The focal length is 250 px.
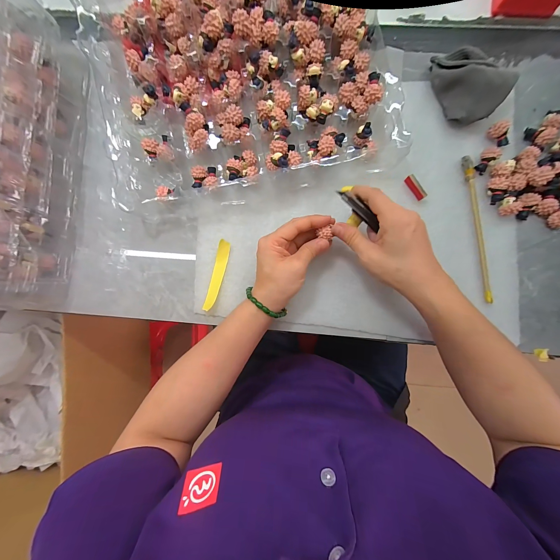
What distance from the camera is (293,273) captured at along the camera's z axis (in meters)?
0.268

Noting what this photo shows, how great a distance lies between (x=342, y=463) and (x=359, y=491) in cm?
2.2

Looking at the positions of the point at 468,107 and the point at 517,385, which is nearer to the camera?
the point at 517,385

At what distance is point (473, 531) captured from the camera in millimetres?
168

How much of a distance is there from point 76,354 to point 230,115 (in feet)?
1.385

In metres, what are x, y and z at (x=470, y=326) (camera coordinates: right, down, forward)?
(0.182, 0.045, 0.239)

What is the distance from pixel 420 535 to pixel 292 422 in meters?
0.116

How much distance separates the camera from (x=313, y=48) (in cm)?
29.7

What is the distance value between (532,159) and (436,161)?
10.6 cm

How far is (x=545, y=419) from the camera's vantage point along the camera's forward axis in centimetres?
22.4

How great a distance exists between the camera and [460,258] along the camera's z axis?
323mm

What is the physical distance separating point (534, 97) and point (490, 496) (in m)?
0.471

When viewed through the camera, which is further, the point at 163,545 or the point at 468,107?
the point at 468,107

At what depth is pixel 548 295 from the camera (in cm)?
32.1

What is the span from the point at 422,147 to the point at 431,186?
0.055 m

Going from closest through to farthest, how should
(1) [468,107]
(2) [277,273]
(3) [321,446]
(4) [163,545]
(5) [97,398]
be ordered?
(4) [163,545]
(3) [321,446]
(2) [277,273]
(1) [468,107]
(5) [97,398]

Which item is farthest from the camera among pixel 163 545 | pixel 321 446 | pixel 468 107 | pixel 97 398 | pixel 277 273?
pixel 97 398

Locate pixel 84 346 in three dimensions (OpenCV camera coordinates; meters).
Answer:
(-0.318, 0.108, 0.408)

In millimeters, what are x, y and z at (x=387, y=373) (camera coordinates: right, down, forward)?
(201, 176, 471)

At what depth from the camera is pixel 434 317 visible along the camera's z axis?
9.55 inches

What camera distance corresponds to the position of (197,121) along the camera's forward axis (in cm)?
29.4

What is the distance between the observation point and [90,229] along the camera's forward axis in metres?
0.348

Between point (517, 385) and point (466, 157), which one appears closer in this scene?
point (517, 385)
